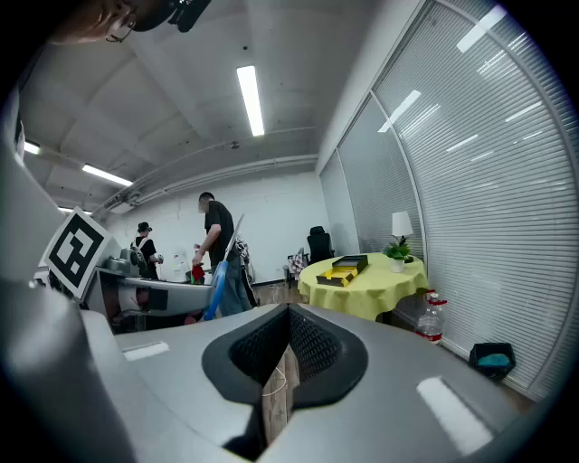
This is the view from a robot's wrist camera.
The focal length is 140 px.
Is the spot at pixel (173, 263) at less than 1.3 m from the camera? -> no
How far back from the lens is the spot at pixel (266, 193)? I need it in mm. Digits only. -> 3212
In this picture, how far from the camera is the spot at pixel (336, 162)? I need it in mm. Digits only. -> 2100
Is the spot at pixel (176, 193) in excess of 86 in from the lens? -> yes
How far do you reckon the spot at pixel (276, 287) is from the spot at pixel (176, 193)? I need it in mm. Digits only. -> 3671
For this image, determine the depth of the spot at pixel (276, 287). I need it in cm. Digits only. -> 288.6
